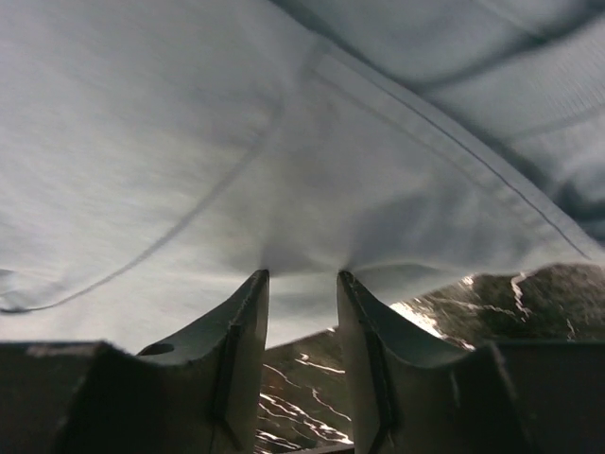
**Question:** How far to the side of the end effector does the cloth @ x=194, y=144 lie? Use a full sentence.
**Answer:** The horizontal offset in the image from the tool tip to the cloth is 3.4 cm left.

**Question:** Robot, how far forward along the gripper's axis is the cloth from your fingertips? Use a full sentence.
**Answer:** The forward distance from the fingertips along the approach axis to the cloth is 1.5 cm.

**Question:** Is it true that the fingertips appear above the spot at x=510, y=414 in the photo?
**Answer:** Yes.

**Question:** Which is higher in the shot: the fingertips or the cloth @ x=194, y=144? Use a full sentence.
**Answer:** In the shot, the cloth @ x=194, y=144 appears higher than the fingertips.

